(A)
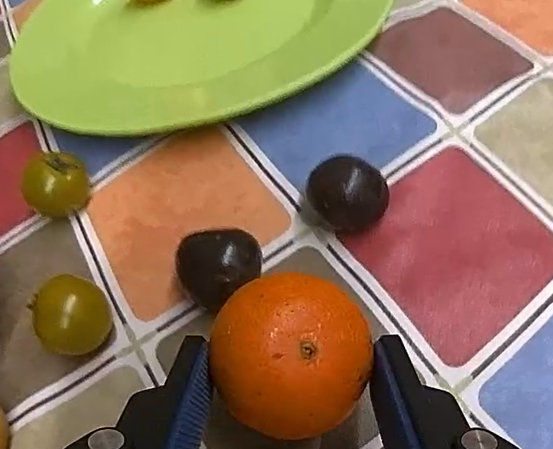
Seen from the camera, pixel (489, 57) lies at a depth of 218 mm.
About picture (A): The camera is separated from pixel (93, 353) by 162 mm.
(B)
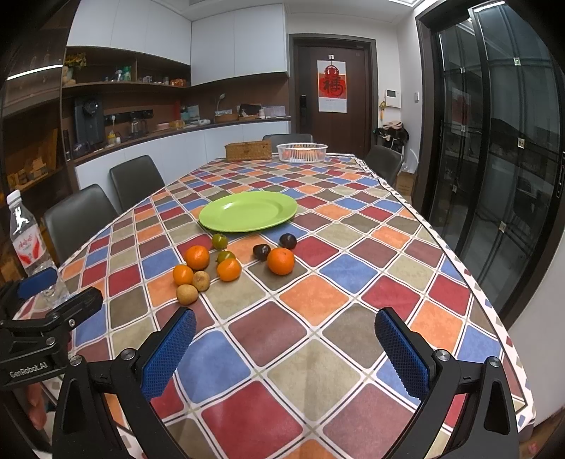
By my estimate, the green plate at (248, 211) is 491 mm from the camera.
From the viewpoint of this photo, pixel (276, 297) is 269 mm away.
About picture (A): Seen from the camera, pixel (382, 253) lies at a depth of 169 mm.
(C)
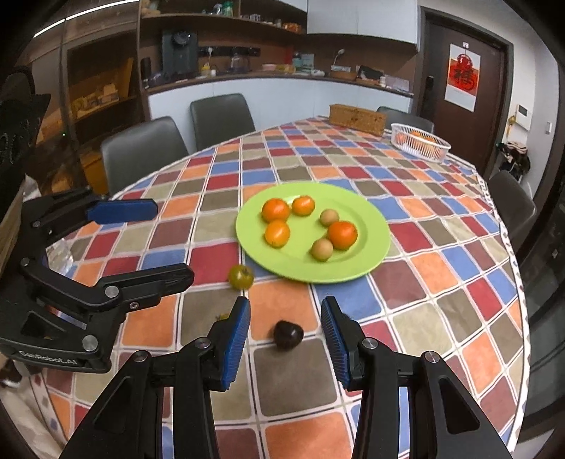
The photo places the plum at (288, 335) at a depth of 179 mm.
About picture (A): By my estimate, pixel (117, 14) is 273 mm from the camera.
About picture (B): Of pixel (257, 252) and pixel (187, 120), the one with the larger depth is pixel (187, 120).
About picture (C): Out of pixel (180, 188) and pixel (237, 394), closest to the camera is pixel (237, 394).
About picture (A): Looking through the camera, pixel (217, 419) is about 144 mm away.
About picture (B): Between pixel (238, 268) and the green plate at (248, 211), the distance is 226 mm.
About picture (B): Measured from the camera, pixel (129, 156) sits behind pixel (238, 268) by 728 mm.
